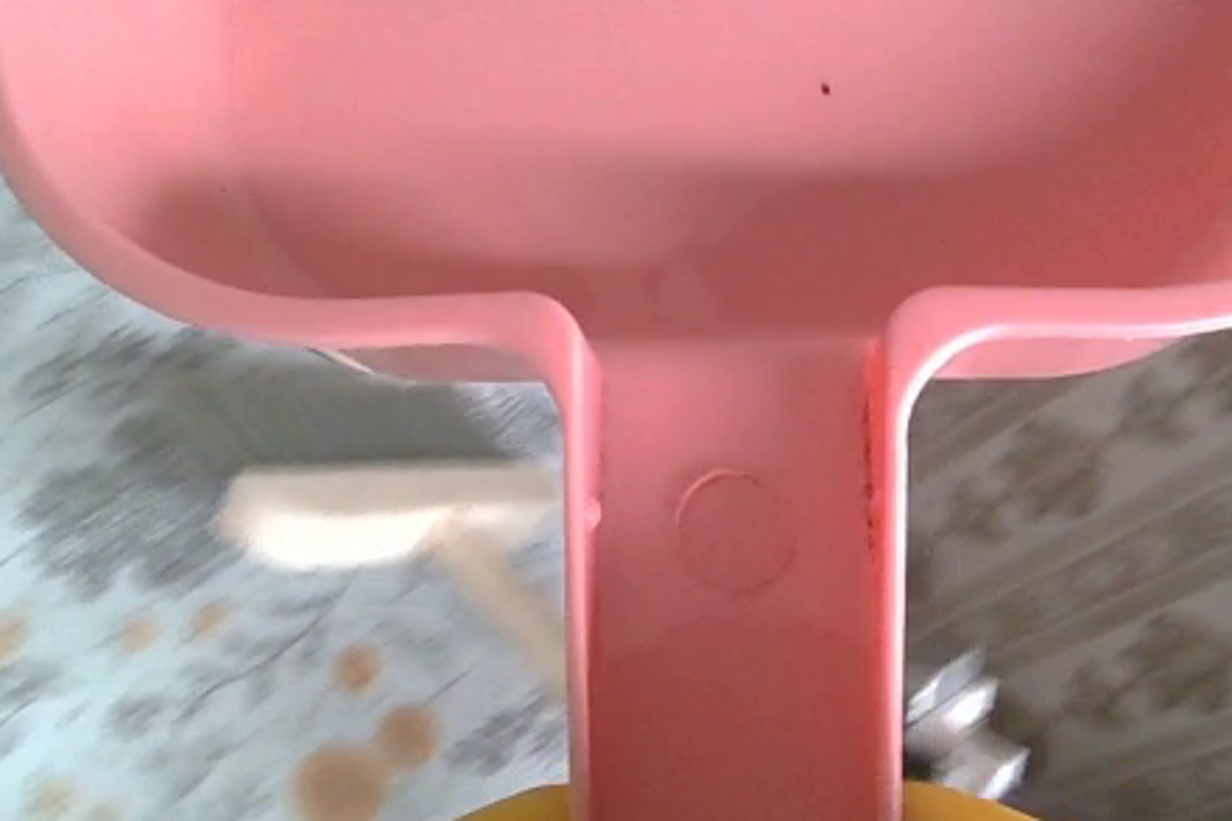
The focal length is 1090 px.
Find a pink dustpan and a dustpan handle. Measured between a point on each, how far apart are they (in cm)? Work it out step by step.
Pink dustpan: at (722, 104), depth ≈ 11.9 cm
Dustpan handle: at (736, 691), depth ≈ 7.9 cm
Gap in the image plane ≈ 5.5 cm
Depth gap = 11.9 − 7.9 = 4.0 cm
Straight-line distance = √(gap in the image plane² + depth gap²) = √(5.5² + 4.0²) = 6.8 cm
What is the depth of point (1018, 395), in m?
0.668
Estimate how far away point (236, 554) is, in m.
0.480
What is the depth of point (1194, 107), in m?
0.117
